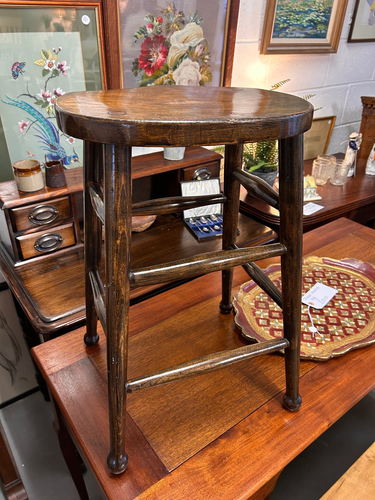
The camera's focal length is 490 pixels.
| larger of pair the stool leg at (116, 292) and the porcelain figurine at (353, 151) | The stool leg. |
| the oval stool seat major axis length | 334 mm. |
| the stool leg at (116, 292) - width | 31 mm. |
| foreground pick, the porcelain figurine at (353, 151) vs the stool leg at (116, 292) | The stool leg. |
| point-to-point distance the oval stool seat at (181, 115)–the stoneware jar at (28, 175) | 688 mm. |
| the stoneware jar at (28, 175) real width | 84 mm. |
